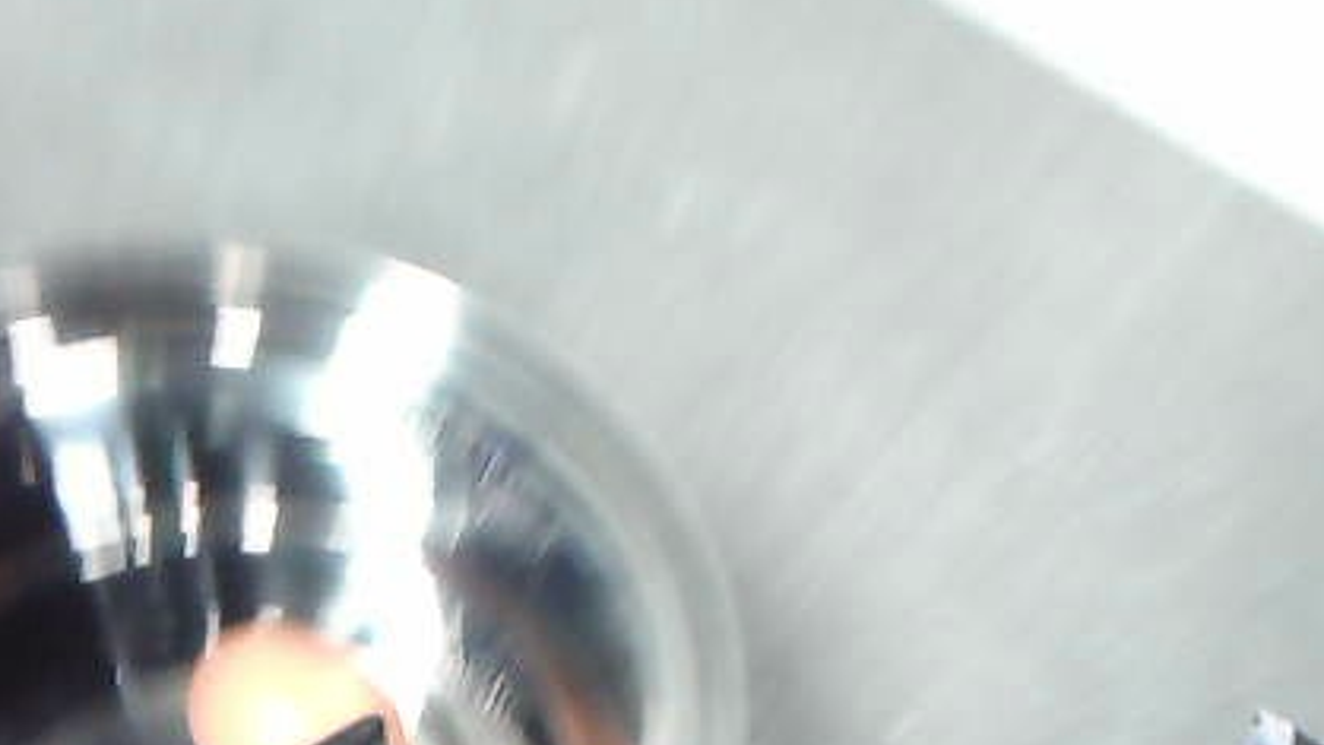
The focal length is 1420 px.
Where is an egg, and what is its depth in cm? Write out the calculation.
Location: (264, 699)
Endpoints: (189, 715), (372, 678)
Apparent size = sqrt((372 - 189)**2 + (715 - 678)**2) = 187 px
True size ~ 5.0 cm
Depth = focal length * true size / apparent size = 1420 * 5.0 / 187 = 38.0 cm
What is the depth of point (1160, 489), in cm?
56.6
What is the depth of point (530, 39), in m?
0.620
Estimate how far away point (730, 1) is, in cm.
66.4
